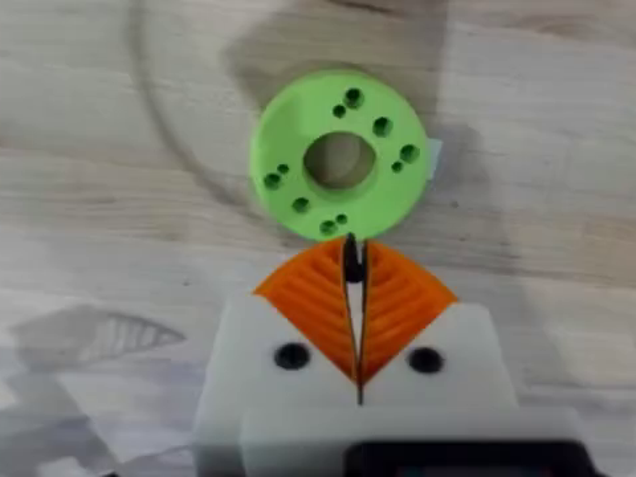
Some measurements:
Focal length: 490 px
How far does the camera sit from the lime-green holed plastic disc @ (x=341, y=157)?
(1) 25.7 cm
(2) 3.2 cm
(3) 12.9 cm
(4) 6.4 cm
(1)
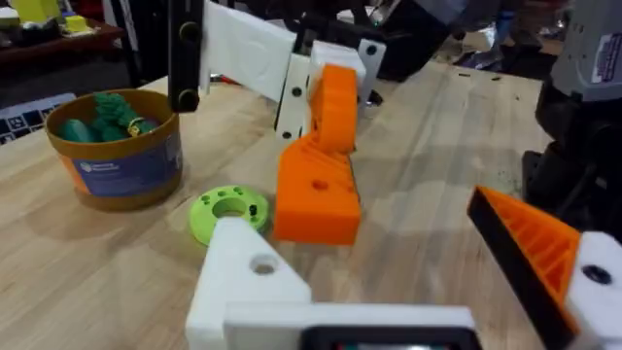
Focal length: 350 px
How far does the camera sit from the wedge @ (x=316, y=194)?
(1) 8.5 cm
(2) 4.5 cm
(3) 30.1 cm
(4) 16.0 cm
(4)
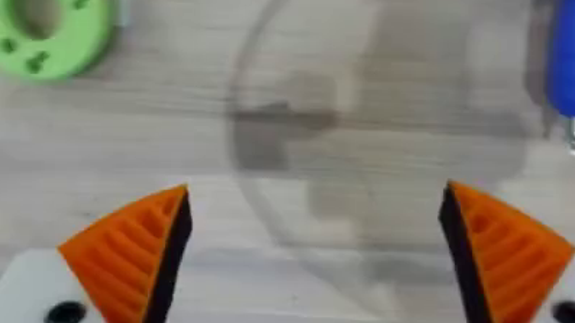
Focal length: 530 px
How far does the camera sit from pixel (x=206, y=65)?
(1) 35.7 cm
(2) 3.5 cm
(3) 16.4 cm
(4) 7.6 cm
(1)
